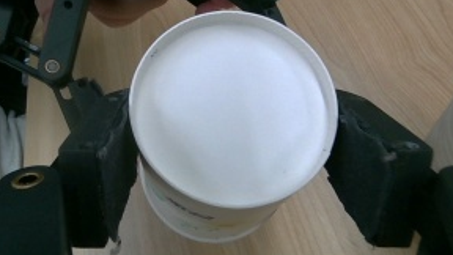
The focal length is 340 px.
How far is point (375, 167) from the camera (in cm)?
7.3
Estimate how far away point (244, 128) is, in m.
0.085
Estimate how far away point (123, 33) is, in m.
0.324
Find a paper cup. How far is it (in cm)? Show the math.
Location: (235, 107)
Edge pixels: (150, 47), (295, 192)
Size in pixels = sqrt((295 - 150)**2 + (192 - 47)**2) = 205 px
Real size ~ 5.0 cm
Distance from the camera = focal length * real size / size in pixels = 340 * 5.0 / 205 = 8.3 cm
